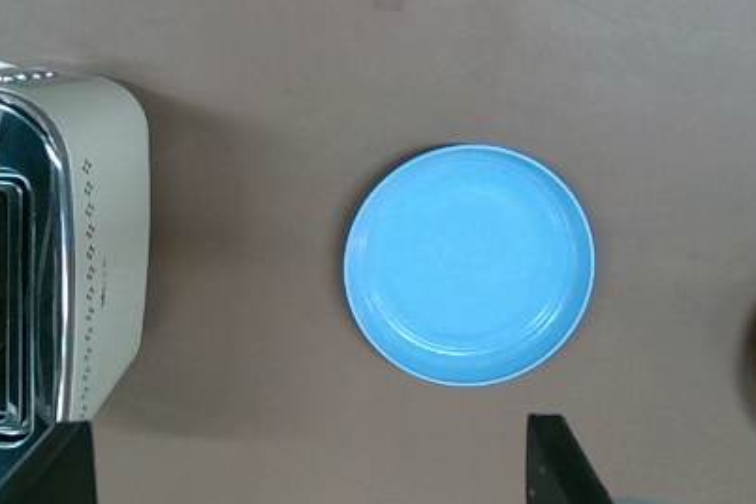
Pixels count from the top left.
Q: What is the current distance between the fingertips and the blue plate at (469, 262)? Use centimeters.
A: 44.1 cm
